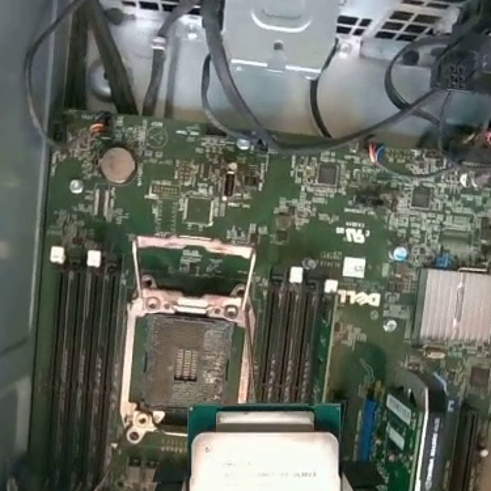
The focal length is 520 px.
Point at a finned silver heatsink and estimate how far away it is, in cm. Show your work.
Location: (456, 301)
Edges: (453, 341), (459, 272)
Apparent size = sqrt((459 - 453)^2 + (341 - 272)^2) = 69 px
True size: about 4.3 cm
Depth = focal length * true size / apparent size = 520 * 4.3 / 69 = 32.4 cm
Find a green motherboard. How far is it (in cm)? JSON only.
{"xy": [218, 270], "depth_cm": 31.6}
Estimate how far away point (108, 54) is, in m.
0.310
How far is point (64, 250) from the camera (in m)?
0.299
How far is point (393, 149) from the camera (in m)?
0.314
